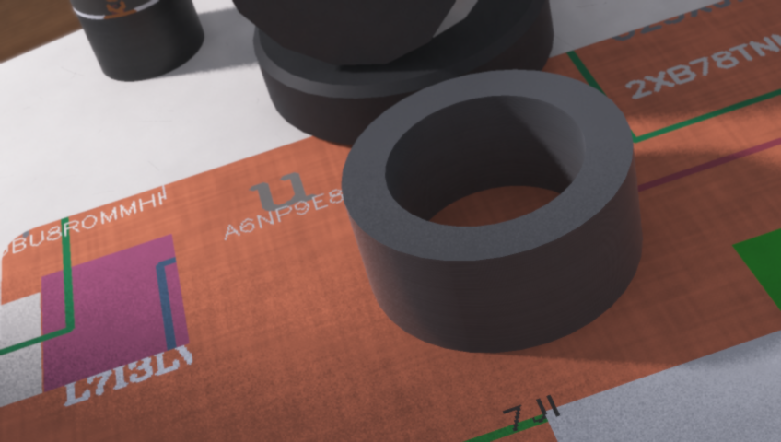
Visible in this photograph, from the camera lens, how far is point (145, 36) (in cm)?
61.0

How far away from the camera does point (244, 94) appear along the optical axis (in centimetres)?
59.6

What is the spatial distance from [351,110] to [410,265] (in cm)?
12.9

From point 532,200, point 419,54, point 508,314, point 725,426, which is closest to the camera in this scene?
point 725,426

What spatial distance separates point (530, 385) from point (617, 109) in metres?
0.111

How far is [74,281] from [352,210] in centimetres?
15.1

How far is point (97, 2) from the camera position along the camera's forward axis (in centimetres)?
59.6

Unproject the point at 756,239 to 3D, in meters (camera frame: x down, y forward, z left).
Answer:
(0.007, 0.446, -0.139)

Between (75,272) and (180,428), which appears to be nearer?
(180,428)

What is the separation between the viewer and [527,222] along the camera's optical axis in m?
0.409

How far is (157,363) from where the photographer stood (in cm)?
46.5

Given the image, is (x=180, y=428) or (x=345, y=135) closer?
(x=180, y=428)

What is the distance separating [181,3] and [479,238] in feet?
0.922

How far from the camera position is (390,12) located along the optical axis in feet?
1.624

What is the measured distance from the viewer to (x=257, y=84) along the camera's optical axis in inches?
23.65

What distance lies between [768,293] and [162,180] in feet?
0.925

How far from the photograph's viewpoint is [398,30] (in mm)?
501

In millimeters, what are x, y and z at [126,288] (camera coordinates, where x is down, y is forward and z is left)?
(29, 503, 113)

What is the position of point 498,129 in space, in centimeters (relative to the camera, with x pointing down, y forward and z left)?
(-3.7, 47.9, -4.4)

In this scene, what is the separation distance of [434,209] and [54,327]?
167 mm

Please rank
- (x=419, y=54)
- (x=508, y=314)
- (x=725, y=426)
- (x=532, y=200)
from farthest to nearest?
(x=419, y=54) > (x=532, y=200) > (x=508, y=314) > (x=725, y=426)

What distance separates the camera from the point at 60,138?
602mm

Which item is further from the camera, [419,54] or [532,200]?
[419,54]
